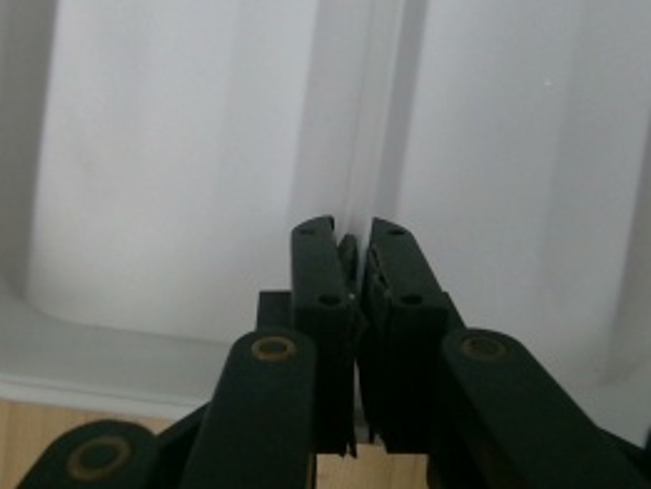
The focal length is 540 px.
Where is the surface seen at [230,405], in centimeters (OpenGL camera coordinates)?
(-1.1, -1.9, -6.3)

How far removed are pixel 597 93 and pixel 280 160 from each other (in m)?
0.12

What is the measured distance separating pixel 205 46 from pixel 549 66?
0.12m

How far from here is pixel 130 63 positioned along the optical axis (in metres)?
0.19

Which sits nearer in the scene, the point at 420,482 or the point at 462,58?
the point at 462,58

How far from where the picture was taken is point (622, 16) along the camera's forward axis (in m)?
0.20

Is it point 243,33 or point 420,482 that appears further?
point 420,482

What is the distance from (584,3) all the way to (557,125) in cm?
4.5

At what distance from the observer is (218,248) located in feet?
0.64

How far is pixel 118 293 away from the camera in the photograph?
0.633 feet

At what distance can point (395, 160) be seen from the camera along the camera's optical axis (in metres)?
0.20

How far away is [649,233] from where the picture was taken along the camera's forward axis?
203 millimetres

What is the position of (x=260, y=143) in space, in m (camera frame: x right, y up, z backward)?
(-0.024, 0.037, -0.195)

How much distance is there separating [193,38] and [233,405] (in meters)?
0.16

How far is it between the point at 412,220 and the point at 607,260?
0.240 ft

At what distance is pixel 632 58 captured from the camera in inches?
7.91

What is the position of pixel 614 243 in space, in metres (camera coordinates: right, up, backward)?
(0.105, 0.001, -0.204)

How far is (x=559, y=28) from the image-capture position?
7.84 inches

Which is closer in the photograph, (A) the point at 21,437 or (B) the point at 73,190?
(B) the point at 73,190

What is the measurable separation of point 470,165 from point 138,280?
128 millimetres

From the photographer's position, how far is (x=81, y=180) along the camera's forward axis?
0.19 m
